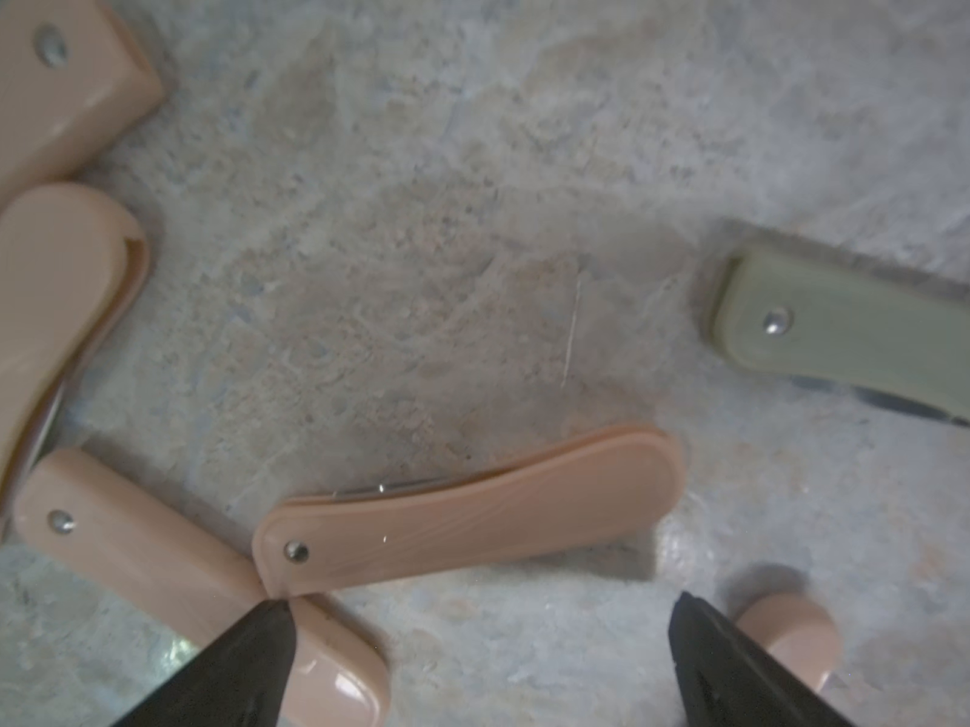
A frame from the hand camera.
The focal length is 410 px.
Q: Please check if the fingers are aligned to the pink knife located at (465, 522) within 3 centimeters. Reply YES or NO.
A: YES
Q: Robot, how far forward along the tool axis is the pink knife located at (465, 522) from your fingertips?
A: 7 millimeters
